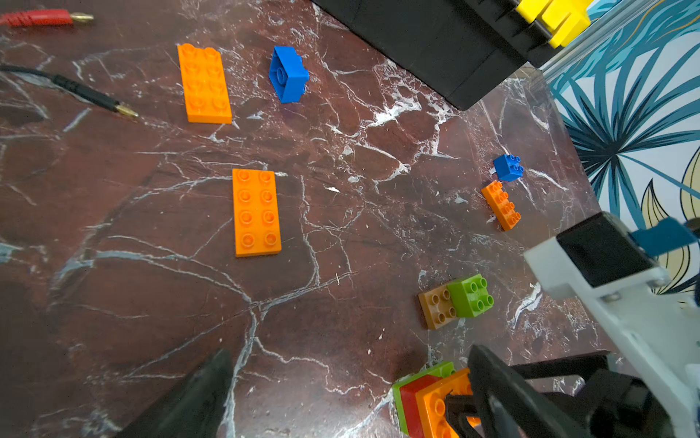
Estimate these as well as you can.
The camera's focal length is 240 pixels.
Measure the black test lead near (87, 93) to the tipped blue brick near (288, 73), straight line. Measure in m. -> about 0.140 m
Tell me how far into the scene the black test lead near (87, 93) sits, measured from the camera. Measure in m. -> about 0.166 m
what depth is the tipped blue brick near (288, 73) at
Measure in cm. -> about 21.7 cm
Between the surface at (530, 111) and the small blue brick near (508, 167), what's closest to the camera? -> the small blue brick near (508, 167)
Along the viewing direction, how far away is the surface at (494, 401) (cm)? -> about 8.0 cm
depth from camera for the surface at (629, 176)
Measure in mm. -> about 537 mm
